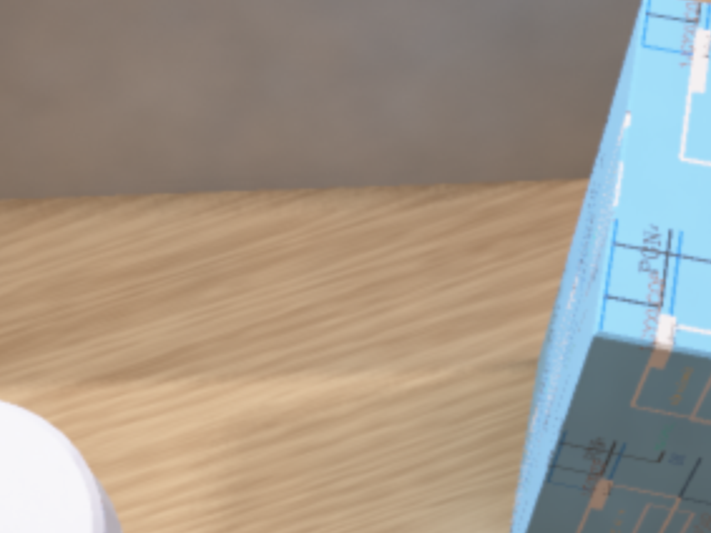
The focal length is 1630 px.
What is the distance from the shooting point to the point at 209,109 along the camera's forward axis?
481 mm

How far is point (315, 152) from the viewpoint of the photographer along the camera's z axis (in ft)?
1.651

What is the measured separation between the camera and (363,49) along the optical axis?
18.17 inches

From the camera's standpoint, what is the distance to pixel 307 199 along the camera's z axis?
0.518m

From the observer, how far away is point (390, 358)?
0.490m
